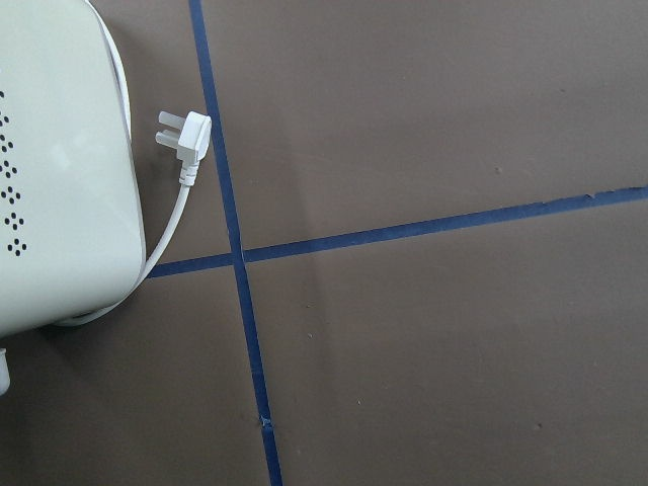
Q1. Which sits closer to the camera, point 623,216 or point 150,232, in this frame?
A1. point 623,216

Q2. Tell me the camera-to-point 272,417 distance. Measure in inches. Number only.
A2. 14.9

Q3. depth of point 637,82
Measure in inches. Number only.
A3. 13.1

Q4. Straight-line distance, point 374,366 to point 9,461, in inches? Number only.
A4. 13.3

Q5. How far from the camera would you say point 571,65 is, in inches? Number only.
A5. 13.3

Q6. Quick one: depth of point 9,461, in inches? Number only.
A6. 16.4

